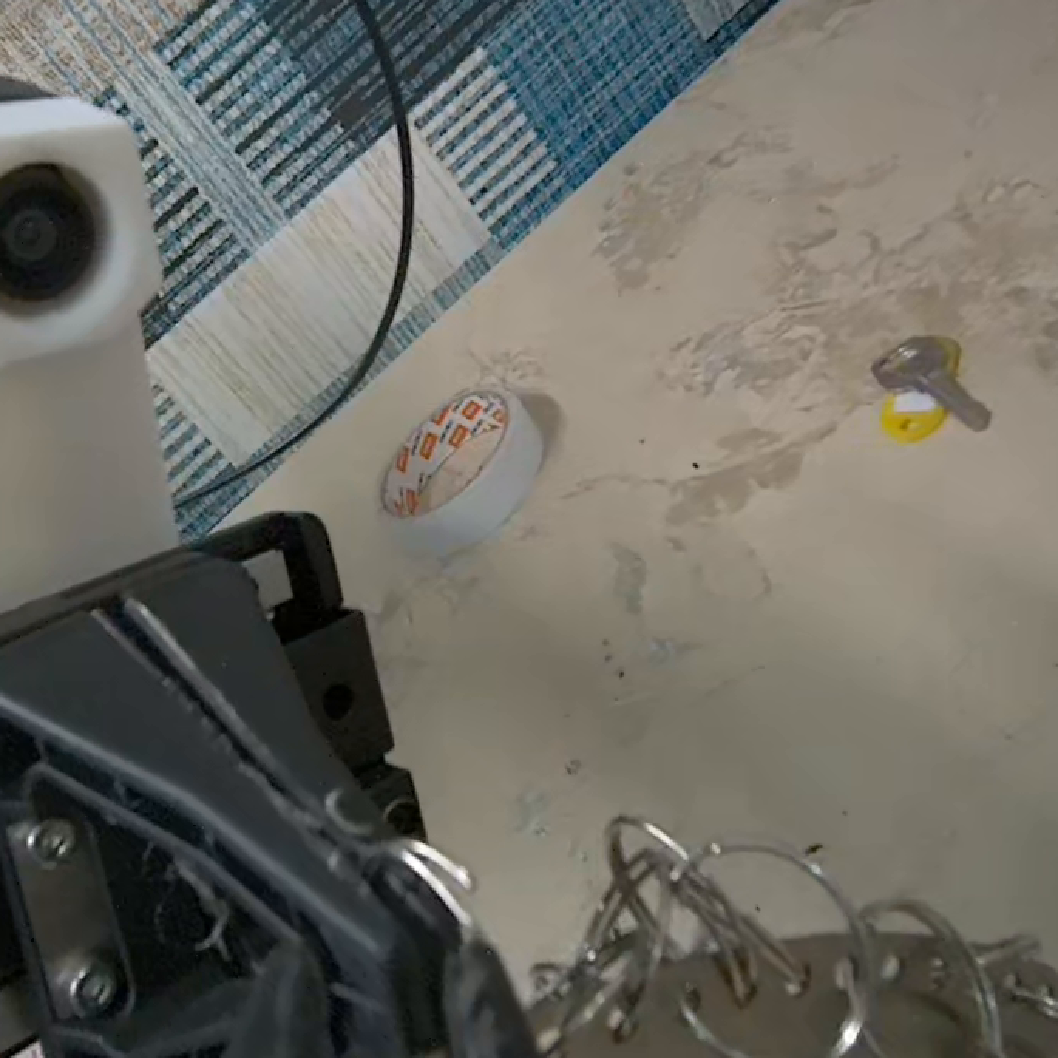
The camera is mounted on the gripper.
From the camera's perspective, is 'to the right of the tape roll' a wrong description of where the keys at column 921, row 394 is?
no
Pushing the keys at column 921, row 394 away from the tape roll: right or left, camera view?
right
